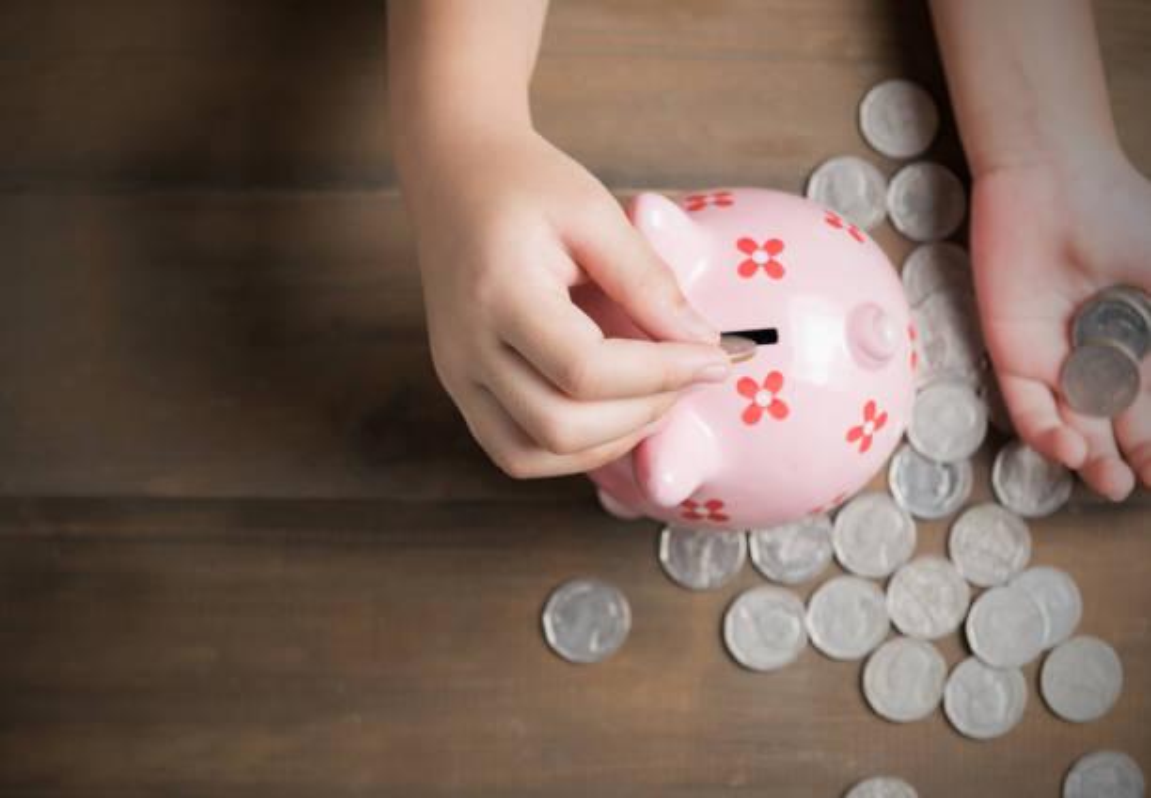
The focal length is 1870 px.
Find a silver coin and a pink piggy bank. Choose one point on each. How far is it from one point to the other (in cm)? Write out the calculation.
Silver coin: pixel (948, 337), depth ≈ 54.6 cm
Pink piggy bank: pixel (787, 377), depth ≈ 45.1 cm
Difference in the image plane ≈ 5.9 cm
Depth difference = 54.6 - 45.1 = 9.5 cm
Distance = √(difference in the image plane² + depth difference²) = √(5.9² + 9.5²) = 11.2 cm
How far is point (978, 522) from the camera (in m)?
0.55
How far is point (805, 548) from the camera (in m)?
0.54
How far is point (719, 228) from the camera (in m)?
0.46
